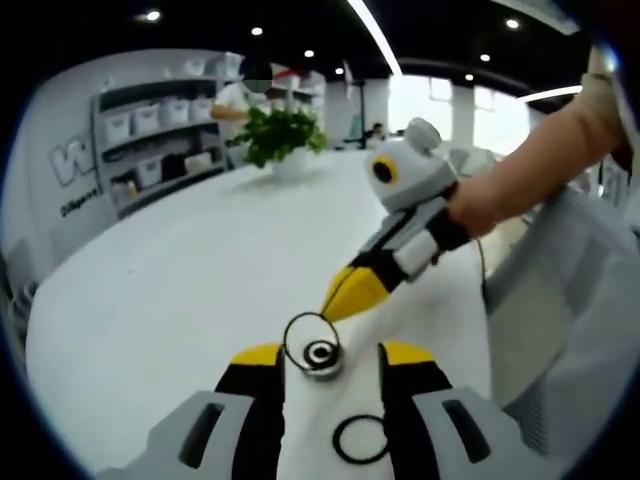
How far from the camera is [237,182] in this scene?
0.833 metres

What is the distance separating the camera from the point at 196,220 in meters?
0.493

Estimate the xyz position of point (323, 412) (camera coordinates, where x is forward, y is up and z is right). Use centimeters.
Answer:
(13.4, -13.6, -0.4)

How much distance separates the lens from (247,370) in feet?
0.255

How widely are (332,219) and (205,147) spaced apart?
258.3cm

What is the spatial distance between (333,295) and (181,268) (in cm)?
30.3

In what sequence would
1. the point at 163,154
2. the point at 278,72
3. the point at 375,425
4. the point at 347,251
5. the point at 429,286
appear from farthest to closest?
1. the point at 278,72
2. the point at 163,154
3. the point at 347,251
4. the point at 429,286
5. the point at 375,425

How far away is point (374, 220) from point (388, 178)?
256 millimetres

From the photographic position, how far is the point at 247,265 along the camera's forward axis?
31.3 cm

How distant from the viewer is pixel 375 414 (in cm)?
12.9

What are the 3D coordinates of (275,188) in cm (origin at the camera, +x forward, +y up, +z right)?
(68.6, 19.3, -17.7)

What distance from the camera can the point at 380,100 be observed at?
3.994 metres

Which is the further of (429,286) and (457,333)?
(429,286)

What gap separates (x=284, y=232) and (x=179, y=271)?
0.697ft

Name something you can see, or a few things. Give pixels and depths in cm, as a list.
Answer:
- wheel (320, 356): 16.3 cm

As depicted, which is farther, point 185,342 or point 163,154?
point 163,154

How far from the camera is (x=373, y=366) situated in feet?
0.559

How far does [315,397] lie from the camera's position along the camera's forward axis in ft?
0.480
